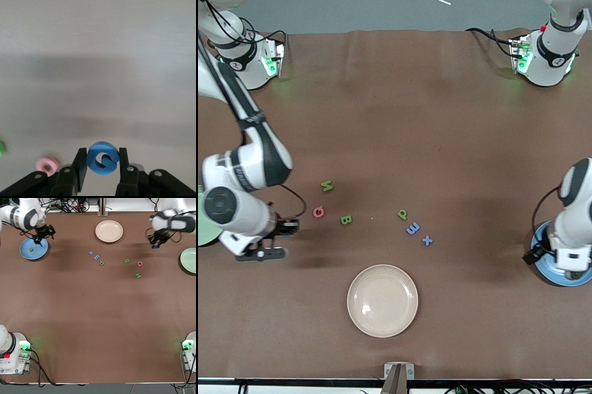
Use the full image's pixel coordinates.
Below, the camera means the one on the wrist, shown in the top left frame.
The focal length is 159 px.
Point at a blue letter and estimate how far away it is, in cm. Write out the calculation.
Location: (103, 159)
Edges: (97, 173), (108, 143)
Apparent size = √((108 - 97)² + (173 - 143)²) = 32 px
Actual size ≈ 3.1 cm
Depth = focal length · actual size / apparent size = 159 · 3.1 / 32 = 15.4 cm
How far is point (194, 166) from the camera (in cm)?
24.8
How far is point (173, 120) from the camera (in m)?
0.230
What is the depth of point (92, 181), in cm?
26.0
